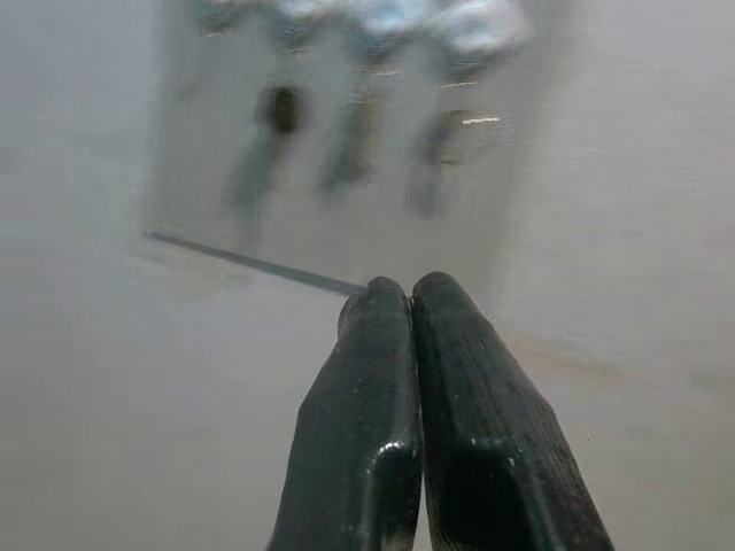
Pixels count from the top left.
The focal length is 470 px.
Who is nearer to the camera, point <74, 227> or point <175, 71>? Answer in a sentence.
=> Measured from the camera, the closer of point <74, 227> and point <175, 71> is point <175, 71>.
Estimate the distance between the camera and point <536, 339>. Answer in a sentence.
=> Relative to the camera, point <536, 339> sits at a depth of 34.9 centimetres.
Camera-to-point <122, 242> range? Answer in a sentence.
=> Relative to the camera, point <122, 242> sits at a depth of 40.2 centimetres.
Tell me how far into the scene point <124, 84> sits, measured from the camera. Answer in a sentence.
=> In this image, the depth of point <124, 84> is roughly 36.2 centimetres.
how about point <632, 292>, is it farther than 50 centimetres from the camera
Yes or no?
=> No.
I'm checking: point <614, 219> further than 64 centimetres from the camera? Yes or no?
=> No.
How long would a straight line from point <614, 219> to point <124, 84> be? Answer in a sentence.
=> The straight-line distance between point <614, 219> and point <124, 84> is 37.8 centimetres.
